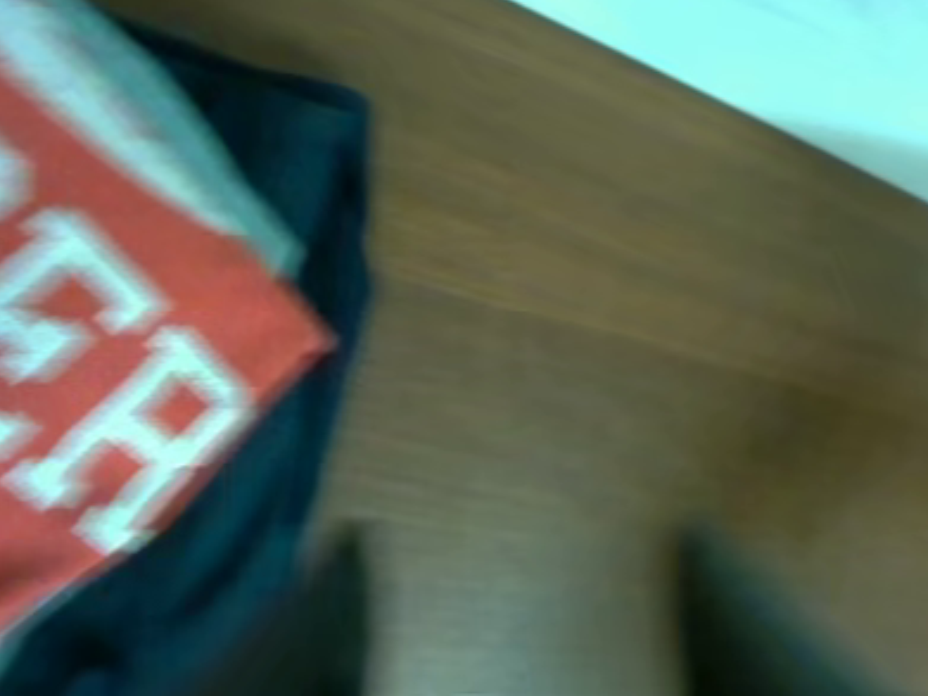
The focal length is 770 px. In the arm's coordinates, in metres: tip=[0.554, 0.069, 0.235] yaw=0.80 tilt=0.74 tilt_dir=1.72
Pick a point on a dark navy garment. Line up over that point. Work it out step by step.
Dark navy garment: at (124, 647)
Going straight down, the gripper lands at: (248, 432)
Error right in the image ≈ -0.036 m
Error up in the image ≈ -0.068 m
Image right, in the arm's axes = (cos(yaw), sin(yaw)) = (cos(0.80), sin(0.80)) = (0.697, 0.717)
Image up, in the arm's axes = (-sin(yaw), cos(yaw)) = (-0.717, 0.697)
Move = error right × image right + error up × image up = -0.036 × (0.697, 0.717) + (-0.068) × (-0.717, 0.697) = (0.024, -0.073) m
Target = tip + move = (0.554, 0.069) + (0.024, -0.073) = (0.578, -0.004) m
Distance to move = √(0.024² + (-0.073)²) = 0.077 m
Lined up already (within 0.02 m)? 0.077 ≥ 0.02, so no
